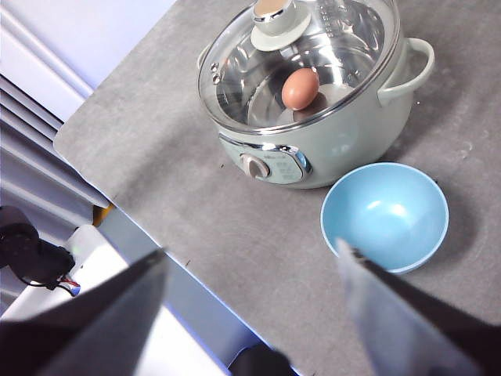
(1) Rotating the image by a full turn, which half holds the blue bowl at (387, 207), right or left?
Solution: Right
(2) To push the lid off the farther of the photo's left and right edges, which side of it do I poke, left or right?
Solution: Right
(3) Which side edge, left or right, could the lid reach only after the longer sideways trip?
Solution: Left
